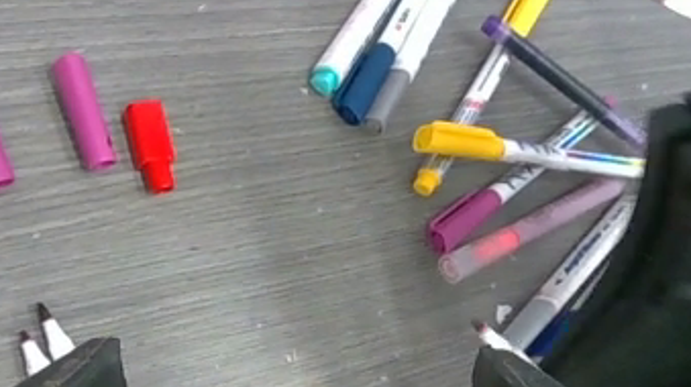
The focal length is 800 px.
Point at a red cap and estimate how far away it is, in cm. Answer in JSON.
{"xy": [147, 119], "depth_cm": 29.3}
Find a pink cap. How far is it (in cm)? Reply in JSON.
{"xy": [70, 72], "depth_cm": 28.4}
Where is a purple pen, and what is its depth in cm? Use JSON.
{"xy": [559, 78], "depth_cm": 38.1}
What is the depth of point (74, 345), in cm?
27.6
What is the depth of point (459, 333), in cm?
34.5
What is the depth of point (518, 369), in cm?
12.6
